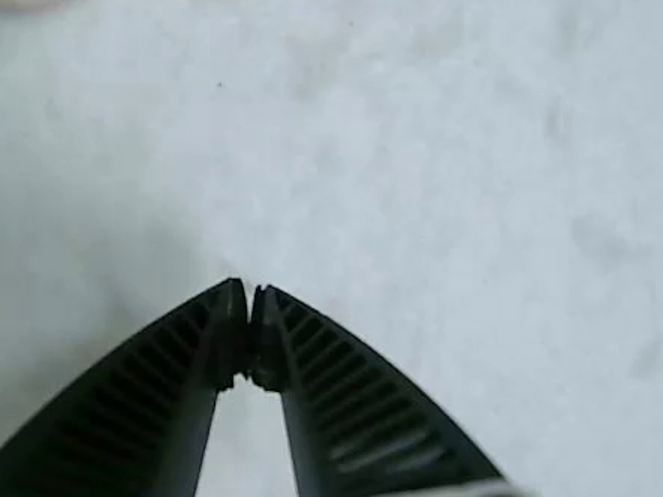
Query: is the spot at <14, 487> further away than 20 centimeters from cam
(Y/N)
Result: N
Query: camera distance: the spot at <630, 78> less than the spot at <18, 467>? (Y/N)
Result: N
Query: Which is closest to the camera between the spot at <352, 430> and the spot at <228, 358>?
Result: The spot at <352, 430>
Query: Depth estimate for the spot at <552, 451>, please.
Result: Around 22.6 centimeters
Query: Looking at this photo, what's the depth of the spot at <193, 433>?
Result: Around 10.8 centimeters
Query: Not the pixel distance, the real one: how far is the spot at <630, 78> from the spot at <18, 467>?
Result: Around 21.8 centimeters
